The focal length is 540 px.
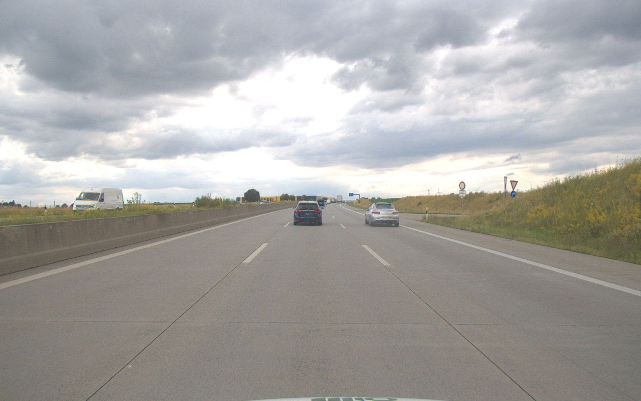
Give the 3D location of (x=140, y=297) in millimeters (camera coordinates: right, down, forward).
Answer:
(-2908, 1501, 8449)

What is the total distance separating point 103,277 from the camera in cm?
1074

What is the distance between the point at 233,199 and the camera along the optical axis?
140 feet

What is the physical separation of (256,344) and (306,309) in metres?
1.98

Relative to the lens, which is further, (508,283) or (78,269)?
(78,269)

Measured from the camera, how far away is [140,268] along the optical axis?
39.4ft

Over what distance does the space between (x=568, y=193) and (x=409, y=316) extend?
28080 millimetres

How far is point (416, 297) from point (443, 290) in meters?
0.91

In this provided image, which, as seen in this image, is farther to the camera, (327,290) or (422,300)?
(327,290)

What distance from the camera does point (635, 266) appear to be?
528 inches

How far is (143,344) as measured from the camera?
5.78 m

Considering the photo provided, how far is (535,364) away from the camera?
17.0ft

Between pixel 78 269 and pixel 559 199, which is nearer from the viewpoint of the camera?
pixel 78 269

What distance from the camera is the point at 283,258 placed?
1447 cm

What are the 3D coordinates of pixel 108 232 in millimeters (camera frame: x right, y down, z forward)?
(-6556, 997, 16291)

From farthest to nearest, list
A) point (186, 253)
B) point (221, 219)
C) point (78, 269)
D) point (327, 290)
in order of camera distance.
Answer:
point (221, 219) → point (186, 253) → point (78, 269) → point (327, 290)

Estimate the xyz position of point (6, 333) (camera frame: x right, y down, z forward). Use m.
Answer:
(-3.67, 1.49, 6.19)

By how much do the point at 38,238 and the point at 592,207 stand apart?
23088 mm

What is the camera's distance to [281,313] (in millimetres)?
7429

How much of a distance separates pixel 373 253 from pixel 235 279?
6.37 metres

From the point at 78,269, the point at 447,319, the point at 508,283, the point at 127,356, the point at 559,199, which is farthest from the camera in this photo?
the point at 559,199

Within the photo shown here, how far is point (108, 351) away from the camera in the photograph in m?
5.48

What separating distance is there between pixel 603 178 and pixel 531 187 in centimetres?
719
